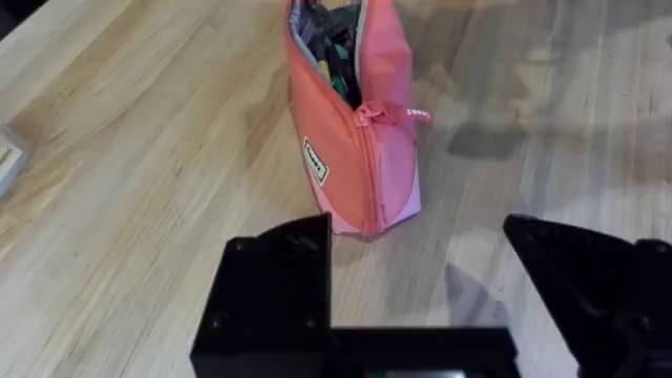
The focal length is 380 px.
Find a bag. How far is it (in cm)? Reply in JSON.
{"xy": [357, 147], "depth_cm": 25.0}
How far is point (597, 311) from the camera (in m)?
0.14
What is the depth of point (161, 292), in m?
0.29
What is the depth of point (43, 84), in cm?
37.9
